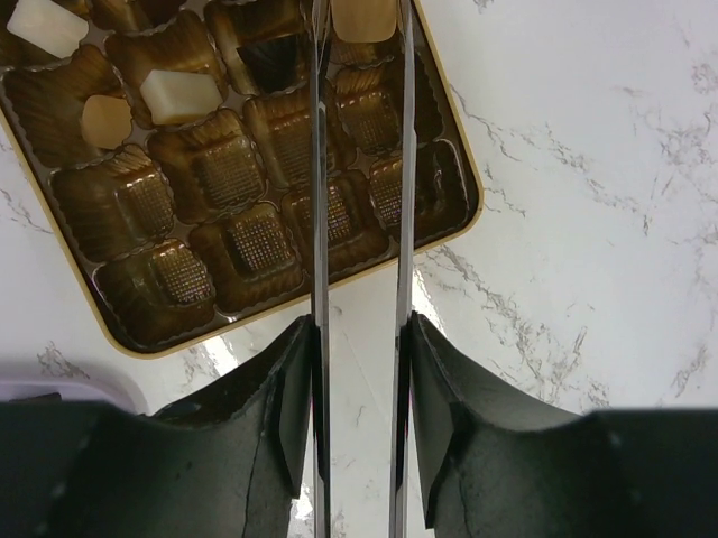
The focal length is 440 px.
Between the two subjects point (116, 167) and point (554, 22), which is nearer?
point (116, 167)

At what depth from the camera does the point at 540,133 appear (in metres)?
0.267

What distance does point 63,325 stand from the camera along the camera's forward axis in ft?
0.780

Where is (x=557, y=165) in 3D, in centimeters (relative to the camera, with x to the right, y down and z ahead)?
(11.8, -6.5, 27.0)

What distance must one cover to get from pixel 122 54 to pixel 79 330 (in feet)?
0.478

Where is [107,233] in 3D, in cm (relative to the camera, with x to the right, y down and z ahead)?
(-11.4, -1.6, 19.3)

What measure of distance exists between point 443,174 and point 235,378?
156 mm

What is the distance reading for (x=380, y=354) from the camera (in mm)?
265

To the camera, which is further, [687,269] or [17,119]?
[687,269]

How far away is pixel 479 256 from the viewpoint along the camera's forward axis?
0.268m

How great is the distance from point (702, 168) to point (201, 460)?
347 mm

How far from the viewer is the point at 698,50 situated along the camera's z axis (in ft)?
0.908

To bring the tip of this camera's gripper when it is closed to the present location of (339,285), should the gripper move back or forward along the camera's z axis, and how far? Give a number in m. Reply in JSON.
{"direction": "forward", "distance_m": 0.052}

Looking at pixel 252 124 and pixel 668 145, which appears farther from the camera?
pixel 668 145

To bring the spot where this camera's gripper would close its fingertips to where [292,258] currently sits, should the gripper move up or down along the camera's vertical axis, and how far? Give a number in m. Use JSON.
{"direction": "up", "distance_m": 0.025}

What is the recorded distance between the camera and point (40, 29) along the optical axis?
18.4 cm

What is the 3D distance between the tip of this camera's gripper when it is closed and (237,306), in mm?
80

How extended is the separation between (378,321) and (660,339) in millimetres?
192

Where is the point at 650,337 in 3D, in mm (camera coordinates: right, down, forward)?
(190, 45, 291)

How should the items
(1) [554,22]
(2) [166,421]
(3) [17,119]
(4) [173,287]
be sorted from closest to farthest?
(2) [166,421]
(3) [17,119]
(4) [173,287]
(1) [554,22]

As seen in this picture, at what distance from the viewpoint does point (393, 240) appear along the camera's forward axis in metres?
0.206

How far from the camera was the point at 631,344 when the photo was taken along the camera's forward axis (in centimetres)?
28.9

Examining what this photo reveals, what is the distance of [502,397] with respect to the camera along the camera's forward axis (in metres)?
0.080

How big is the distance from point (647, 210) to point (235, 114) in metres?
0.258

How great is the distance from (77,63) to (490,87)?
21.2 cm

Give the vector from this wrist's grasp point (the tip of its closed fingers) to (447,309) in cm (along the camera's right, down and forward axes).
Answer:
(5.1, 0.5, 11.9)

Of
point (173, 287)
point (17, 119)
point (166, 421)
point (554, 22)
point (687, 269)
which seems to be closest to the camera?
point (166, 421)
